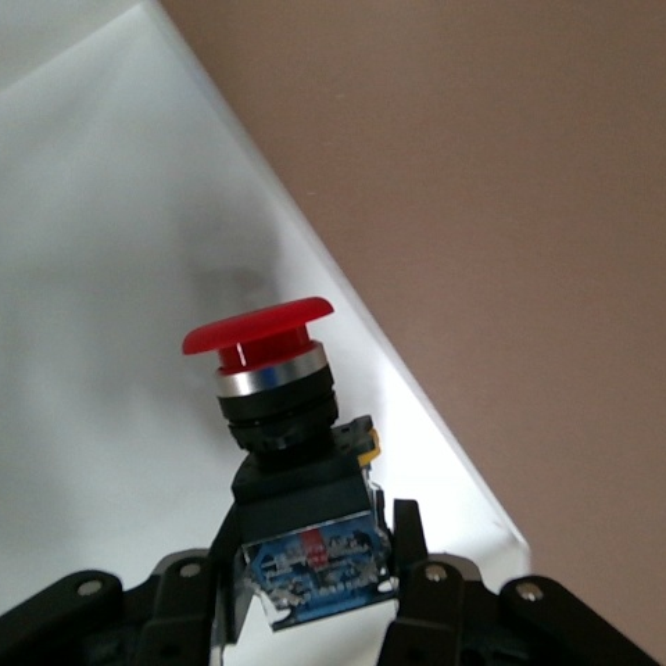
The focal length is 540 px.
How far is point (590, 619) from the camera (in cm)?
10.1
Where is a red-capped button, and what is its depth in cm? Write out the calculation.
Location: (268, 336)
Endpoints: (253, 311), (267, 365)
Size in the image = √((267 - 253)² + (365 - 311)²) = 56 px
True size ≈ 1.4 cm
Distance from the camera = focal length × true size / size in the image = 540 × 1.4 / 56 = 13.5 cm
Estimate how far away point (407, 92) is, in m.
0.34
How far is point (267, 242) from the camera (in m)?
0.20
